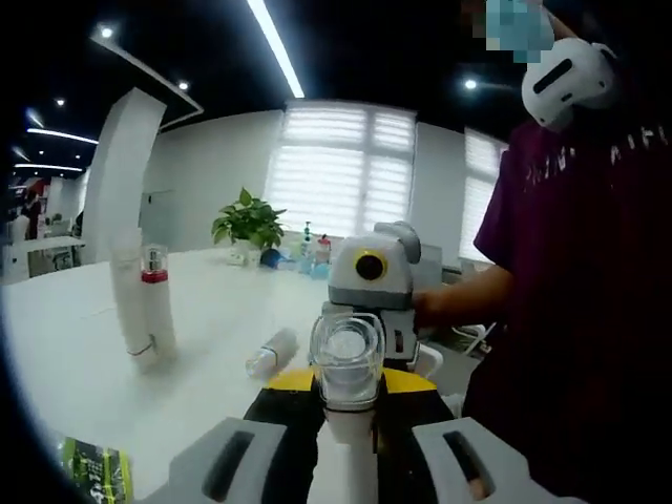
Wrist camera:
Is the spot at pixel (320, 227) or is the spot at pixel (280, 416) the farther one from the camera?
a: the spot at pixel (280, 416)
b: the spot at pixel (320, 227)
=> b
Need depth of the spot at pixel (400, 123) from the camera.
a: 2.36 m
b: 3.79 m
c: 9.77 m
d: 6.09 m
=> a
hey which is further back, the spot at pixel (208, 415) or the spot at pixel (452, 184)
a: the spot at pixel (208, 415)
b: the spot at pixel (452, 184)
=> b
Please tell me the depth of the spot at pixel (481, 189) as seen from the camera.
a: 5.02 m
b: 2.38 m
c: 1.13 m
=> b
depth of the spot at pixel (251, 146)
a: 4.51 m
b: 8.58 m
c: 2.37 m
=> c
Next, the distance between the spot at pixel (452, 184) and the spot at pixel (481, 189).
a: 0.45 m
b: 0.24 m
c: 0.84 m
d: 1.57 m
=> a
